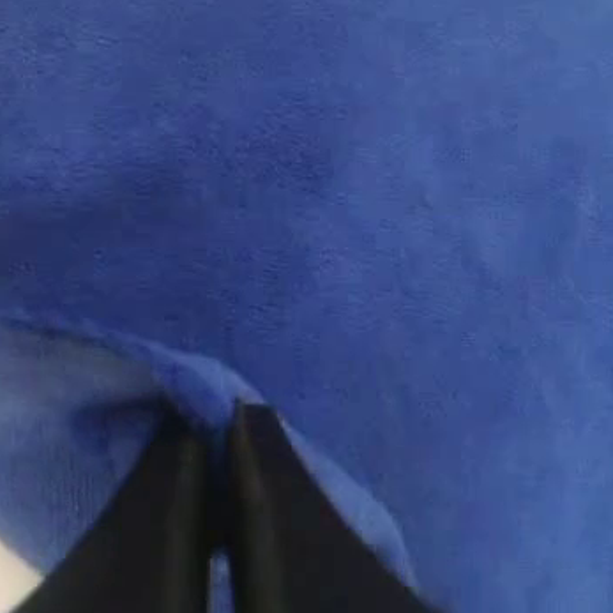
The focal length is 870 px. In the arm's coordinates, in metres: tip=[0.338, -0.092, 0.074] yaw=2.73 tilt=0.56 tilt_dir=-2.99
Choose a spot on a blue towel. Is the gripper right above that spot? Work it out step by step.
Blue towel: at (377, 143)
Going straight down, the gripper lands at: (81, 385)
Error right in the image: about 0.068 m
Error up in the image: about 0.047 m
Image right, in the arm's axes = (cos(yaw), sin(yaw)) = (cos(2.73), sin(2.73)) = (-0.916, 0.400)
Image up, in the arm's axes = (-sin(yaw), cos(yaw)) = (-0.400, -0.916)
Move = error right * image right + error up * image up = 0.068 * (-0.916, 0.400) + 0.047 * (-0.400, -0.916) = (-0.081, -0.016) m
Target = tip + move = (0.338, -0.092) + (-0.081, -0.016) = (0.257, -0.108) m
Length of the move = sqrt((-0.081)^2 + (-0.016)^2) = 0.083 m
Lined up (within 0.02 m)? 0.083 >= 0.02, so no
